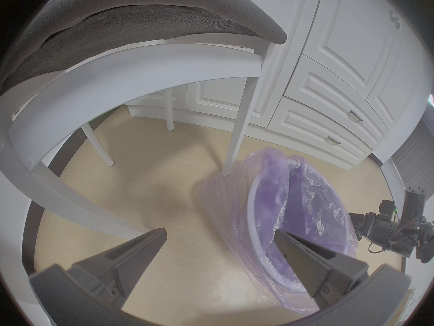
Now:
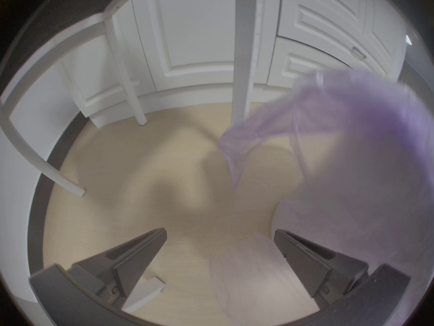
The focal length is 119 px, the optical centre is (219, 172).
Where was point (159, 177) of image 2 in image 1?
[174, 172]
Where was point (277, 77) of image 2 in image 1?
[275, 125]
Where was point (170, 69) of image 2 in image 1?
[201, 99]
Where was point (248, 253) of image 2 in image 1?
[213, 233]
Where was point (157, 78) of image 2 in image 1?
[190, 102]
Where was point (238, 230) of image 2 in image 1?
[212, 217]
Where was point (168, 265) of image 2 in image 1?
[164, 226]
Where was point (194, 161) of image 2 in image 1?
[199, 169]
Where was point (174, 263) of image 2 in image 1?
[168, 225]
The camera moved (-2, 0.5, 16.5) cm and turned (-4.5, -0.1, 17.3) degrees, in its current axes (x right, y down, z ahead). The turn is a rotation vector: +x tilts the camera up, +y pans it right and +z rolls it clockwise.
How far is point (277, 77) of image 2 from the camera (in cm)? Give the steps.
In image 1: (275, 125)
Lens distortion: too large to triangulate
Depth ≈ 34.0 cm
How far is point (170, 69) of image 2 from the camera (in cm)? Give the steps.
In image 1: (201, 99)
Lens distortion: too large to triangulate
Depth ≈ 29.6 cm
